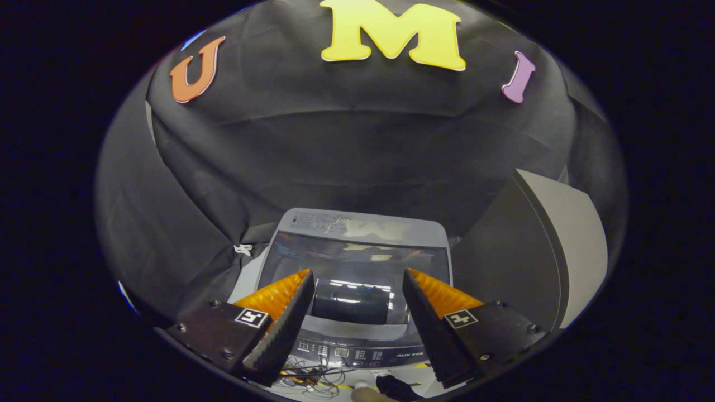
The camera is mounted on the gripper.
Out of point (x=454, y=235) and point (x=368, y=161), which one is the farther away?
point (x=454, y=235)
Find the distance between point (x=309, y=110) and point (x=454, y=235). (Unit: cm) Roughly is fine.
99 centimetres
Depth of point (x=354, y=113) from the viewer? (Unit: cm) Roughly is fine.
42 centimetres
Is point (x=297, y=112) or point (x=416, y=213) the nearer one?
point (x=297, y=112)
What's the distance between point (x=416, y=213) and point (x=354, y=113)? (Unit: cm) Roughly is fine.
56 centimetres
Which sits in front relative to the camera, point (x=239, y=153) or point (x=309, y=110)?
point (x=309, y=110)
